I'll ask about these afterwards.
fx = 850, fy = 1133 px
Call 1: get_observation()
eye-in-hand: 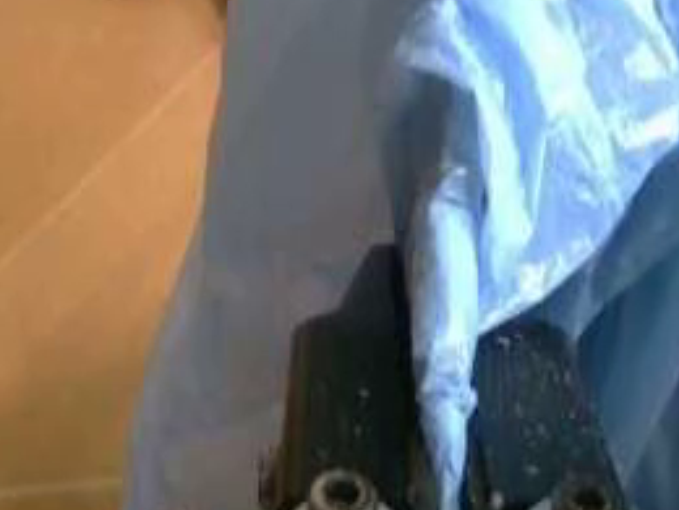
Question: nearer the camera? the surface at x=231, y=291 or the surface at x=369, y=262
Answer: From the camera's viewpoint, the closer of the surface at x=231, y=291 and the surface at x=369, y=262 is the surface at x=369, y=262.

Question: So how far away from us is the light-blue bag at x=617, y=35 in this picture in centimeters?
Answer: Looking through the camera, the light-blue bag at x=617, y=35 is about 11.7 cm away.

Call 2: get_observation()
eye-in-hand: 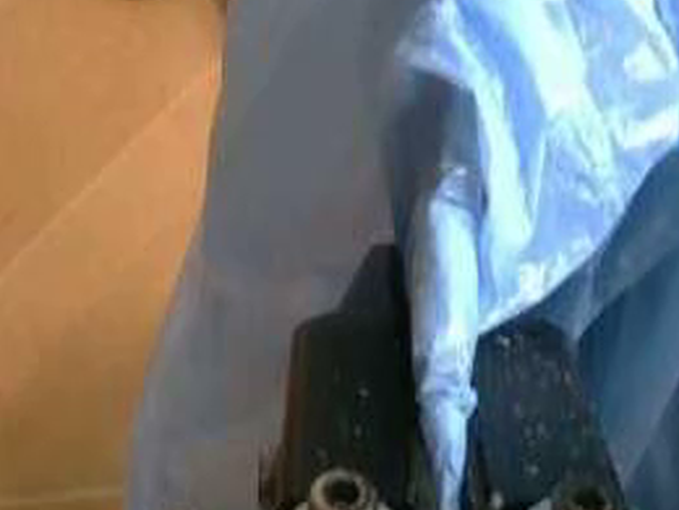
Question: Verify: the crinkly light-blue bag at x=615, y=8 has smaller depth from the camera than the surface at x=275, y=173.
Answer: Yes.

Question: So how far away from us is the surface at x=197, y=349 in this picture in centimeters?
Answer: The camera sees the surface at x=197, y=349 at a depth of 15.9 cm.

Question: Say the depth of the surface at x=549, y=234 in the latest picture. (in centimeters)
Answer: In camera coordinates, the surface at x=549, y=234 in the latest picture has a depth of 11.5 cm.

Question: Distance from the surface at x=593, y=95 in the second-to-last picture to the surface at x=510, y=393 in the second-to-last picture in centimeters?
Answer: The distance separating the surface at x=510, y=393 in the second-to-last picture and the surface at x=593, y=95 in the second-to-last picture is roughly 3.5 cm.

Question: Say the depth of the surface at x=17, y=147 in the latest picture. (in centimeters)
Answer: The surface at x=17, y=147 in the latest picture sits 52.4 cm from the camera.

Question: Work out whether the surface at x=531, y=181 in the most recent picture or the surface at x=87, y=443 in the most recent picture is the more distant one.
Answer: Comparing the surface at x=531, y=181 in the most recent picture with the surface at x=87, y=443 in the most recent picture, the object at greater depth is the surface at x=87, y=443 in the most recent picture.

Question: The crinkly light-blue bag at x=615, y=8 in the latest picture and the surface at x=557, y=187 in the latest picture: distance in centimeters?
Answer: From the crinkly light-blue bag at x=615, y=8 in the latest picture to the surface at x=557, y=187 in the latest picture it is 2.0 cm.

